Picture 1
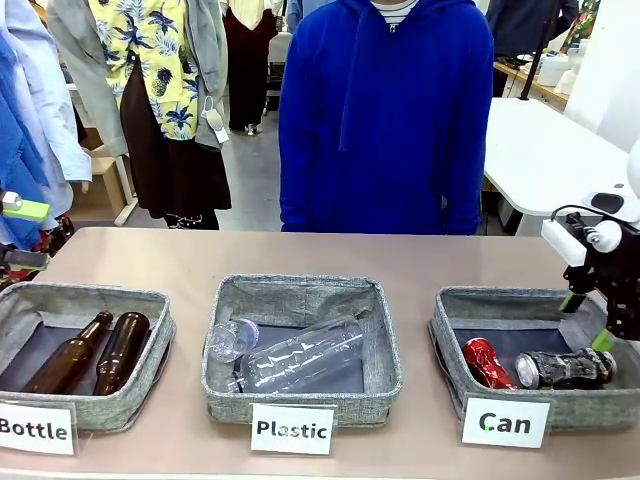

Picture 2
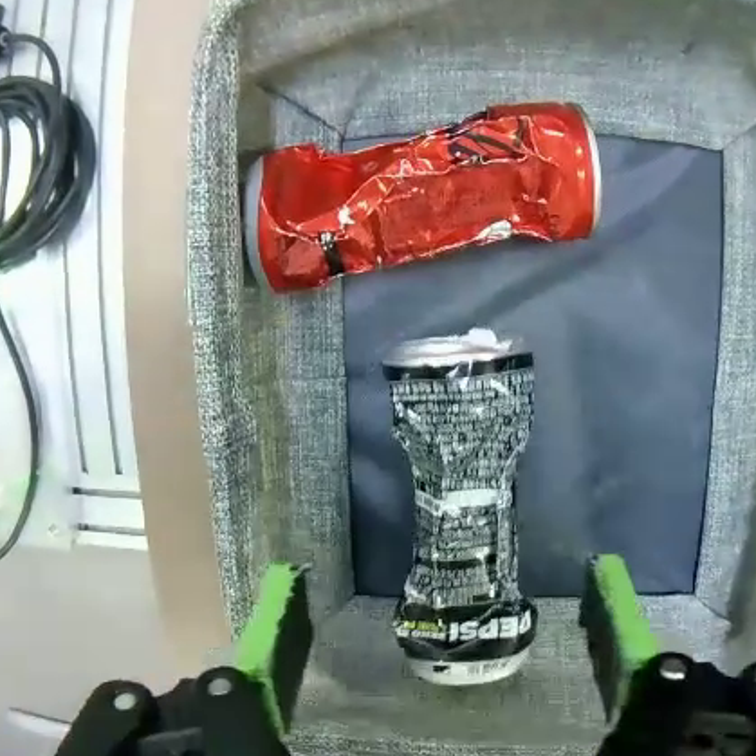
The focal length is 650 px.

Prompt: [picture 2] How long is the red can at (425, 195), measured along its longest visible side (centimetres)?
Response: 11.6

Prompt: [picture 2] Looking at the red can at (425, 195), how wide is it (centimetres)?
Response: 4.3

